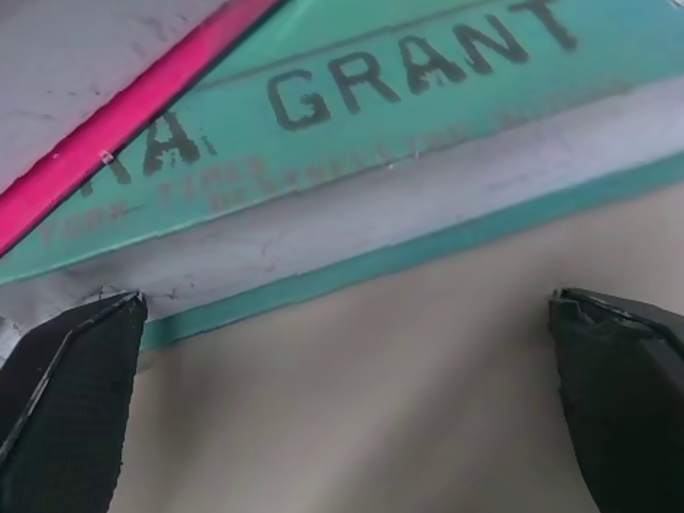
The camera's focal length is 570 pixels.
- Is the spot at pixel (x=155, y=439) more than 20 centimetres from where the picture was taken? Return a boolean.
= False
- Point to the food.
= Not found
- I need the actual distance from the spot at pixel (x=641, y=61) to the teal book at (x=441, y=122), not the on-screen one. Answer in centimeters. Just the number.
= 3.6
